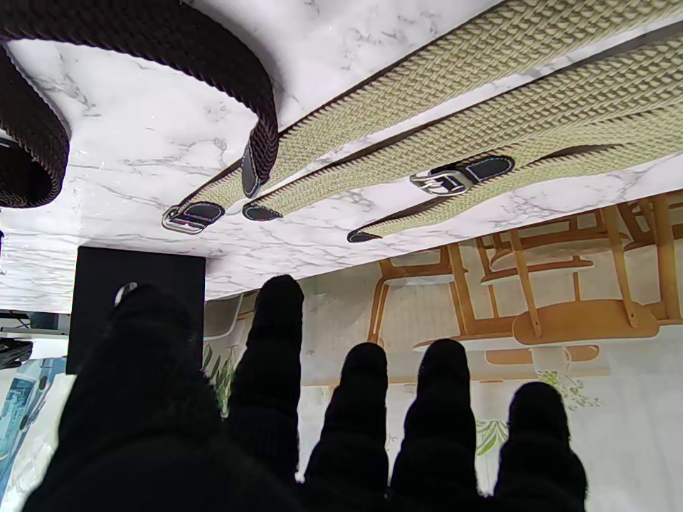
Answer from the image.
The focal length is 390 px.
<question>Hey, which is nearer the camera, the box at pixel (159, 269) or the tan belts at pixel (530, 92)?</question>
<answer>The tan belts.</answer>
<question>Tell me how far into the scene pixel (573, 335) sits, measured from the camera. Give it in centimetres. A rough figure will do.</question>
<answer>55 centimeters.</answer>
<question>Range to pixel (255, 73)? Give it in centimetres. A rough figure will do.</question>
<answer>19 centimeters.</answer>
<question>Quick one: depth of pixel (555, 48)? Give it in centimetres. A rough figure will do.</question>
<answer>18 centimeters.</answer>
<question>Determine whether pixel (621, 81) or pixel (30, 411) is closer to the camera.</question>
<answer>Pixel (621, 81).</answer>
